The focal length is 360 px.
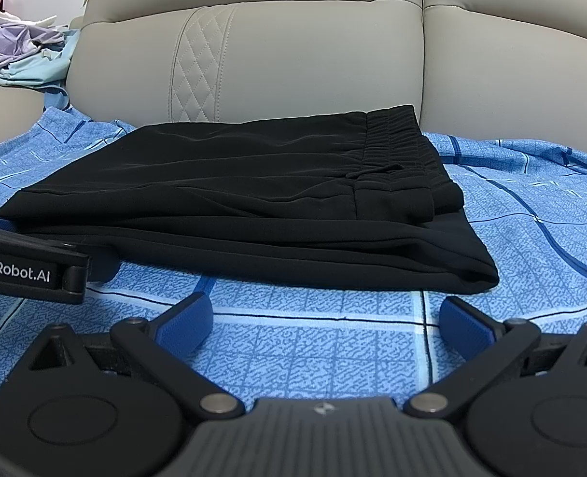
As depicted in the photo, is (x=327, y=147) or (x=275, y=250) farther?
(x=327, y=147)

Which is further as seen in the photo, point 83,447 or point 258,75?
point 258,75

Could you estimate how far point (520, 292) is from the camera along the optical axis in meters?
0.16

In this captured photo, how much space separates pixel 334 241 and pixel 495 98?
40.6cm

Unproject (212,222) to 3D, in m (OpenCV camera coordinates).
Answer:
(-0.043, -0.008, 0.186)

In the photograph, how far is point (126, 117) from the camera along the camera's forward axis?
0.53 m

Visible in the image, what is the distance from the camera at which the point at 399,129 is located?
28.1 centimetres

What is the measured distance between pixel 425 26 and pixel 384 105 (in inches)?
6.27

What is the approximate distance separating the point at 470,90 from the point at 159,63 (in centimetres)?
47.9

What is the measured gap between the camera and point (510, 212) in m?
0.23

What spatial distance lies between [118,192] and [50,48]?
724 millimetres

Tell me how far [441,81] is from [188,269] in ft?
1.45

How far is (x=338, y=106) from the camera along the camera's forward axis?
0.47 metres

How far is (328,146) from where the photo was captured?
0.955 ft

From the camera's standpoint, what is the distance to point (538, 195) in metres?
0.27

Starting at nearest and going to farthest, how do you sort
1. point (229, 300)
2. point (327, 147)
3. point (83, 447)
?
point (83, 447) → point (229, 300) → point (327, 147)

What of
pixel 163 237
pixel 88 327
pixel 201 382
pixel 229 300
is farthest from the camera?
pixel 163 237

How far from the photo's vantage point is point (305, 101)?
1.543 feet

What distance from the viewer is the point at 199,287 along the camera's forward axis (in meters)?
0.17

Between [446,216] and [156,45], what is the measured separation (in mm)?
535

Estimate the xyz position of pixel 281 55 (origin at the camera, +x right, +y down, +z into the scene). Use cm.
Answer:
(-2.1, -25.8, 46.6)

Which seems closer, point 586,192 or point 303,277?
point 303,277

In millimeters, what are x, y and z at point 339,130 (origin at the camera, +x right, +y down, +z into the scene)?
(41, -98, 315)
